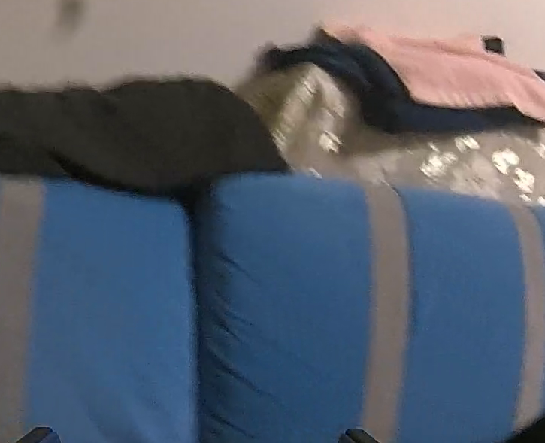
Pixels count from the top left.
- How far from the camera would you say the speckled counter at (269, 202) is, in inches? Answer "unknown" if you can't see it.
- unknown
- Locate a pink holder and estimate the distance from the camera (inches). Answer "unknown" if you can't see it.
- unknown
